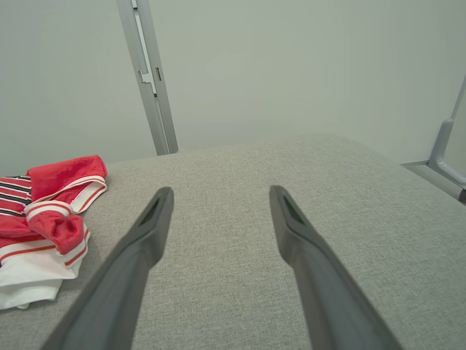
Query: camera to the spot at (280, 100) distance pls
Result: 769 mm
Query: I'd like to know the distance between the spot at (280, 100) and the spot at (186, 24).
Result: 352 mm
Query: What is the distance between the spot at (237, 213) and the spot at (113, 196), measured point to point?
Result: 187 mm
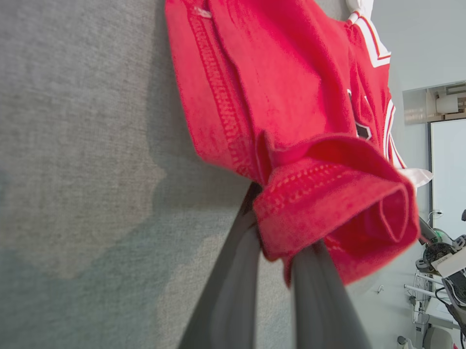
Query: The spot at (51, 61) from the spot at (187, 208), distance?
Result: 76 mm
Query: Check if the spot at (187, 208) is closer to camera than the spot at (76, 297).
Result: no
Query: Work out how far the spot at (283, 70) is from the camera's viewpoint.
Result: 145 mm
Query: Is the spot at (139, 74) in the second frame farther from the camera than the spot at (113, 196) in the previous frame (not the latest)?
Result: no
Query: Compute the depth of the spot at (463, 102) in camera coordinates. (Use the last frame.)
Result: 3142 mm
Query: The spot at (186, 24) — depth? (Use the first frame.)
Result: 625 mm
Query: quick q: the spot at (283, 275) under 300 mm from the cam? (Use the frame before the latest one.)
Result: yes
